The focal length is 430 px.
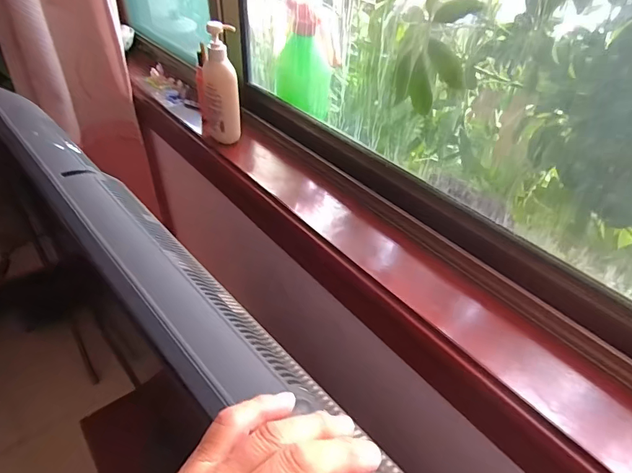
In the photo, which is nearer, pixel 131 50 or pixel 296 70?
pixel 296 70

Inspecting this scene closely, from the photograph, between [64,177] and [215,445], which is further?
[64,177]

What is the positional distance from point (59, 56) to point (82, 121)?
0.490ft

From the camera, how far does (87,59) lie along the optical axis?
952 mm

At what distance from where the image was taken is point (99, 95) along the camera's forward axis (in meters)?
1.009

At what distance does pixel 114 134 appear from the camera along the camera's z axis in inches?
42.03

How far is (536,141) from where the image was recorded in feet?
2.179

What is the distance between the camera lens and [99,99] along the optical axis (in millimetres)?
1009

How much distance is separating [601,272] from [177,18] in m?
1.272

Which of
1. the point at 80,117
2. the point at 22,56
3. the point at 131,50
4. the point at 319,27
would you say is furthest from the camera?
the point at 131,50

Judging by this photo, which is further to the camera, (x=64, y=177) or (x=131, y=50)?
(x=131, y=50)

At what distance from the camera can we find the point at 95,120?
3.355ft

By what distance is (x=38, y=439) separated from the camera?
1.612 m

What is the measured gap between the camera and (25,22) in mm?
828

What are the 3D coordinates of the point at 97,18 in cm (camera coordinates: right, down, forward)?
(-46.5, -46.3, 90.6)

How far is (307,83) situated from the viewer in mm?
815

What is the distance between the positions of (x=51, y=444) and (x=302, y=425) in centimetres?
185.8

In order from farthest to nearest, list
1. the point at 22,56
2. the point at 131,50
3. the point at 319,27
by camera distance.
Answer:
1. the point at 131,50
2. the point at 22,56
3. the point at 319,27

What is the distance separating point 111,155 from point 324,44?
0.636 meters

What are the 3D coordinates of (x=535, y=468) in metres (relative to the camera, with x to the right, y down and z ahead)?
(0.251, 0.266, 0.489)

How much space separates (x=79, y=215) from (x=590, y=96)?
0.656 metres

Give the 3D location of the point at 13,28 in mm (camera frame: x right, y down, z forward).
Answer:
(-596, -411, 839)

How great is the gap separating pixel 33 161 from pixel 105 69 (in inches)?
26.63
